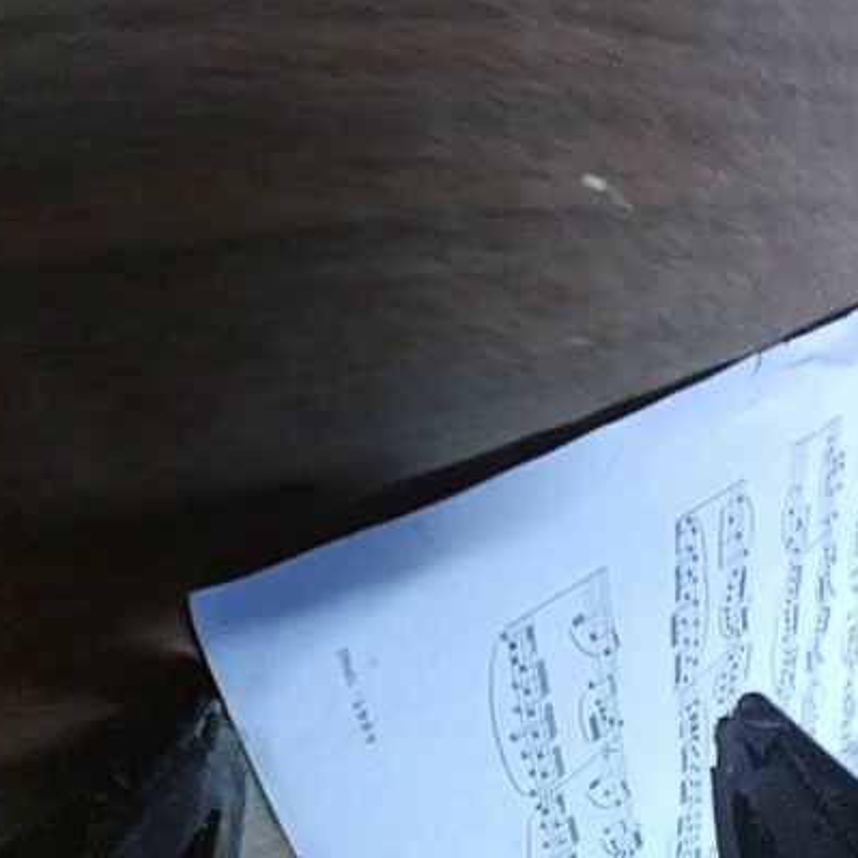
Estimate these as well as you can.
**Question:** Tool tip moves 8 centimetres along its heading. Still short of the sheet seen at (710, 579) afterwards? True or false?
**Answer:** False

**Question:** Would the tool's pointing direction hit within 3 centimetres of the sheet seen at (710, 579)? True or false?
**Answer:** False

